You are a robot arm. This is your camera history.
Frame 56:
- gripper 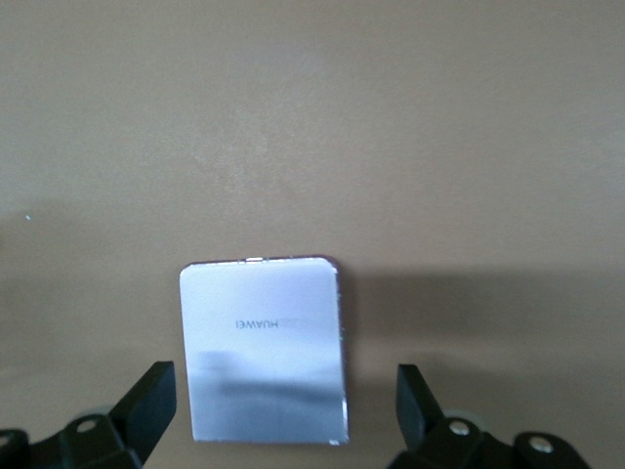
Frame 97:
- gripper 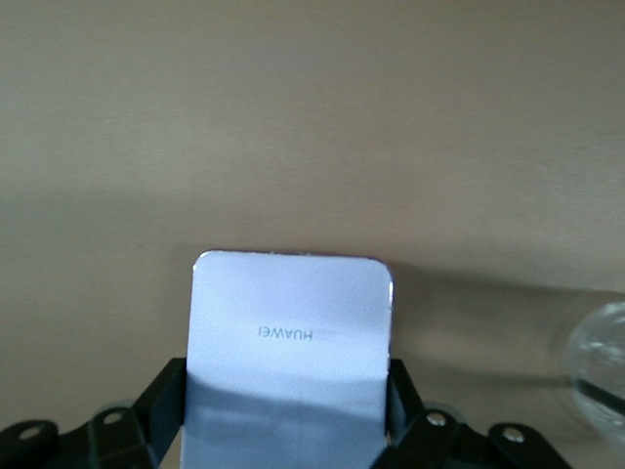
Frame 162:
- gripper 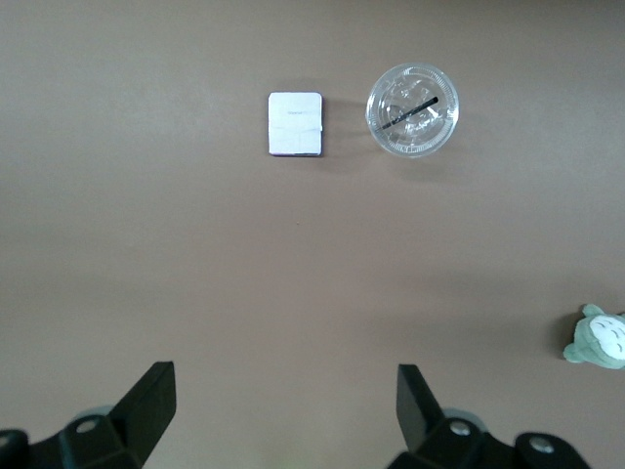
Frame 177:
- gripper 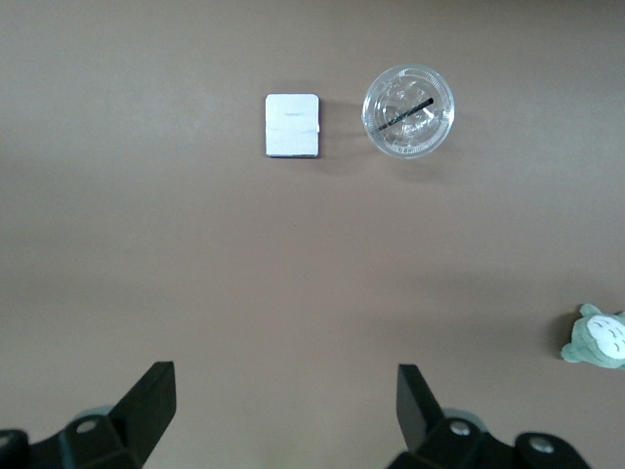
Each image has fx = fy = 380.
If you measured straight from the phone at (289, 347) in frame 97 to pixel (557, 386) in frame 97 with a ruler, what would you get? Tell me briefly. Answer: Roughly 0.123 meters.
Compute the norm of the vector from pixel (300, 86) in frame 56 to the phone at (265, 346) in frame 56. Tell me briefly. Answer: It's about 0.126 meters.
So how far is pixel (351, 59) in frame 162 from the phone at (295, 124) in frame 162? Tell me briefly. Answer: ~0.121 meters
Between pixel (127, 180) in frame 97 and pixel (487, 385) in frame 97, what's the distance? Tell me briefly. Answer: Around 0.189 meters.
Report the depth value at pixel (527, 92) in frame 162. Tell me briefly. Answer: Looks like 0.530 meters.
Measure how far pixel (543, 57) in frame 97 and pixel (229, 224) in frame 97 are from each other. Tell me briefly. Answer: It comes to 0.152 meters.
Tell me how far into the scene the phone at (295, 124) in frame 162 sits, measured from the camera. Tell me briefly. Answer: Estimated at 0.534 meters.
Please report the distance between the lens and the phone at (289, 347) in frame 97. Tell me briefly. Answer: I'd estimate 0.136 meters.
